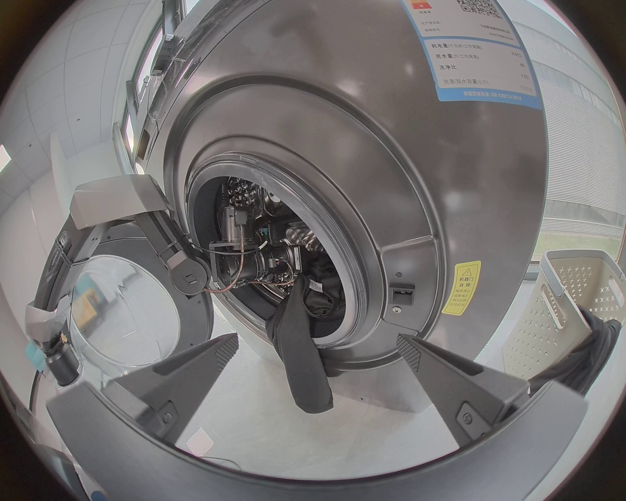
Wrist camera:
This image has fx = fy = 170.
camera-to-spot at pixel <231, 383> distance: 0.509 m.
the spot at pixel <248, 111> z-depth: 0.109 m.
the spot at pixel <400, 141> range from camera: 0.077 m.
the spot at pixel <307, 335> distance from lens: 0.267 m.
